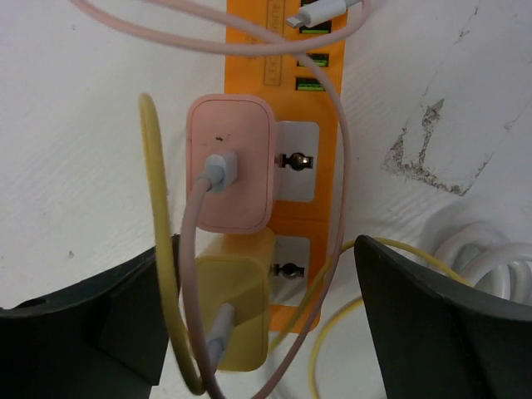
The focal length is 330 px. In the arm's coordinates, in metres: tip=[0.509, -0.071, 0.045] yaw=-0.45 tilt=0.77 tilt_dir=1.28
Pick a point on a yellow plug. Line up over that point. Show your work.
Yellow plug: at (233, 265)
Going straight down, the gripper lands at: (269, 244)
Offset right in the picture ≈ -0.007 m
Offset up in the picture ≈ 0.000 m
Picture right, in the arm's axes = (cos(yaw), sin(yaw)) = (cos(-0.45), sin(-0.45)) = (0.900, -0.435)
Picture up, in the arm's axes = (-sin(yaw), cos(yaw)) = (0.435, 0.900)
Move = offset right × picture right + offset up × picture up = -0.007 × (0.900, -0.435) + 0.000 × (0.435, 0.900) = (-0.006, 0.003) m
New position = tip + move = (0.509, -0.071) + (-0.006, 0.003) = (0.503, -0.068) m
Distance to move = √((-0.006)² + 0.003²) = 0.007 m
Lined up already (within 0.02 m)? 0.007 < 0.02, so yes
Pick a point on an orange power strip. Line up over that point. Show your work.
Orange power strip: at (267, 78)
Going straight down, the gripper lands at: (269, 244)
Offset right in the picture ≈ -0.006 m
Offset up in the picture ≈ 0.078 m
Picture right, in the arm's axes = (cos(yaw), sin(yaw)) = (cos(-0.45), sin(-0.45)) = (0.900, -0.435)
Picture up, in the arm's axes = (-sin(yaw), cos(yaw)) = (0.435, 0.900)
Move = offset right × picture right + offset up × picture up = -0.006 × (0.900, -0.435) + 0.078 × (0.435, 0.900) = (0.029, 0.073) m
New position = tip + move = (0.509, -0.071) + (0.029, 0.073) = (0.538, 0.002) m
Distance to move = √(0.029² + 0.073²) = 0.079 m
Lined up already (within 0.02 m)? 0.079 ≥ 0.02, so no
